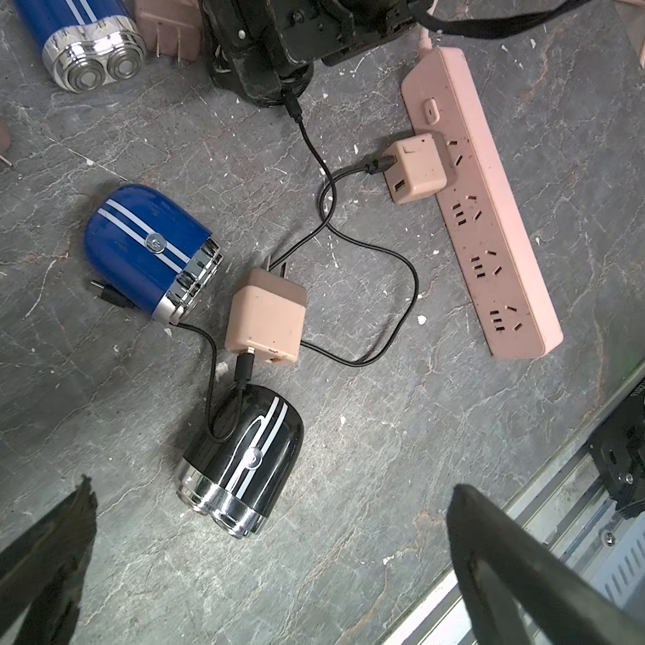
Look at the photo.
**Give the depth of the stiff plug relative to the camera. Give it in inches.**
9.6 in.

**Give the depth of the thin black lead relative to the camera. Give it in inches.**
10.5 in.

**Give the depth of the pink charger relative to the camera. Give it in inches.**
7.9 in.

**Give the depth of the blue shaver seen at (149, 252) relative to the camera. Give it in inches.**
7.4 in.

**Give the depth of the loose black shaver seen at (242, 458) relative to the camera. Give it in inches.**
7.4 in.

**Give the depth of the charger cube relative to the camera. Give it in inches.**
10.5 in.

**Looking at this picture, how long is the pink power strip in inches?**
10.5 in.

